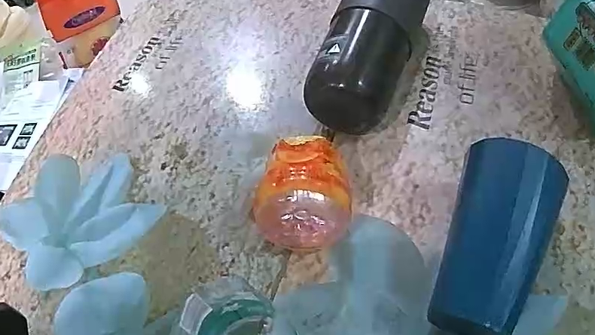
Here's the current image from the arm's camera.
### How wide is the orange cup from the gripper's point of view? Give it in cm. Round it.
Approximately 6 cm.

